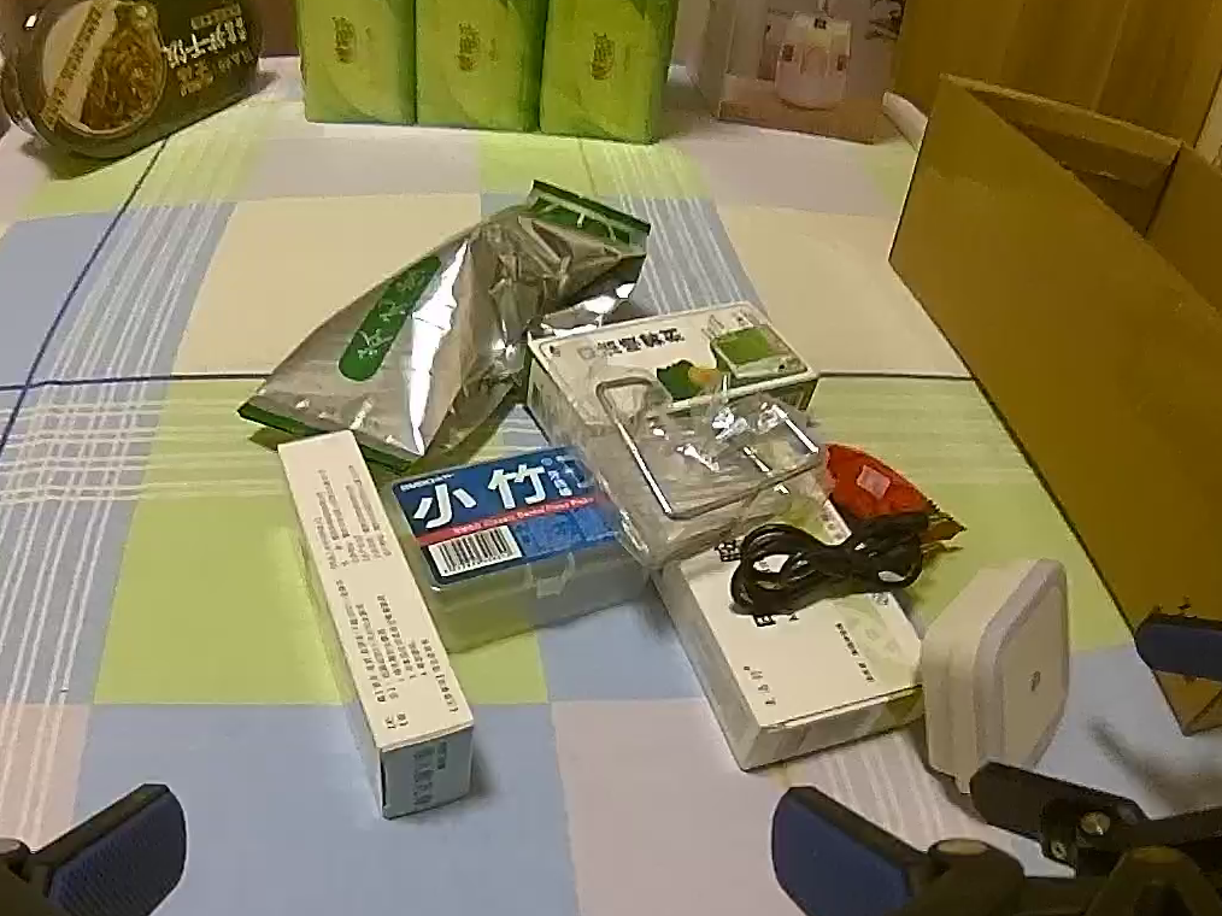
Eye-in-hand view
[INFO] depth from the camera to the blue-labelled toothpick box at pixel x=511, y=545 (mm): 278
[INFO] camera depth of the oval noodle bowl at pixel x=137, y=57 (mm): 494
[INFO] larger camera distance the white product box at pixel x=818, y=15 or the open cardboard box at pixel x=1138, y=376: white product box
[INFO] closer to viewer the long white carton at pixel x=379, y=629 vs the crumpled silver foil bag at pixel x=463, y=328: long white carton
